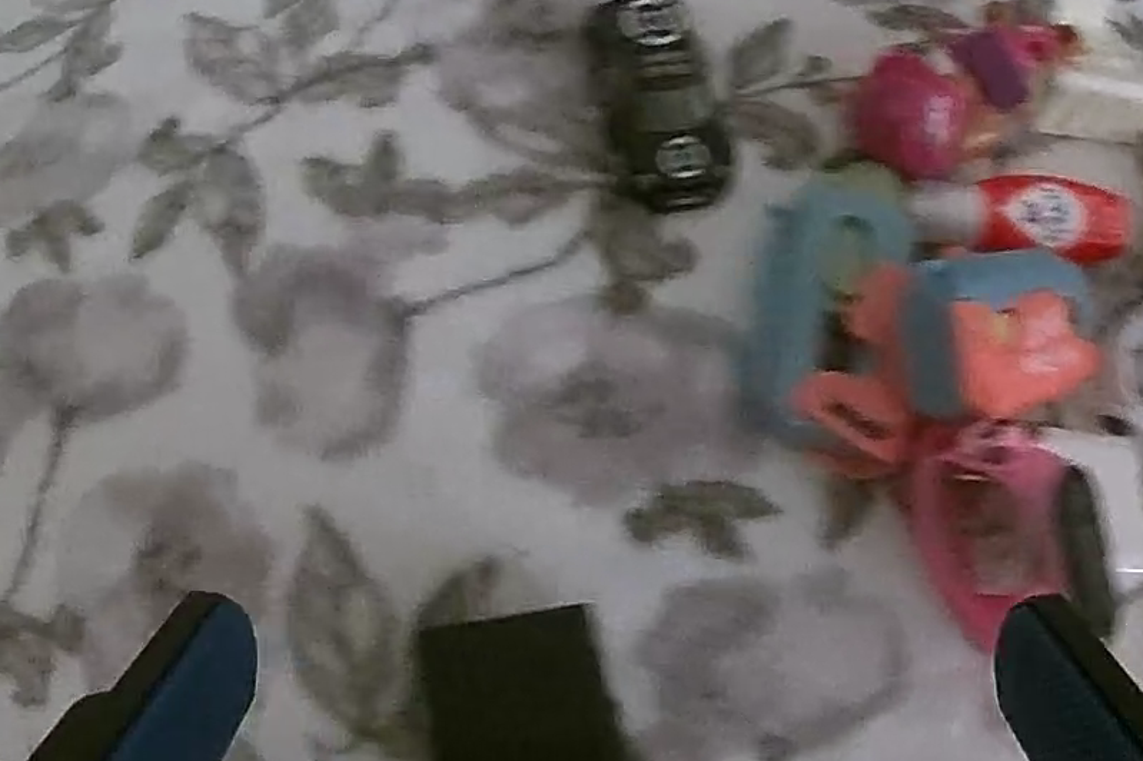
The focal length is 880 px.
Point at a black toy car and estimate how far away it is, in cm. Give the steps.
Pixel: (675, 156)
Opposite edges: (604, 117), (710, 89)
Size in the image = sqrt((710 - 604)^2 + (117 - 89)^2) = 110 px
Actual size: about 3.1 cm
Distance from the camera = focal length * actual size / size in the image = 880 * 3.1 / 110 = 24.8 cm
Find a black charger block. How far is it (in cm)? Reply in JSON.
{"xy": [532, 757], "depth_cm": 16.6}
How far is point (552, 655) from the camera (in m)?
0.18
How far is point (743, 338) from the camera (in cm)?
23.6
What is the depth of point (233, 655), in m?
0.10
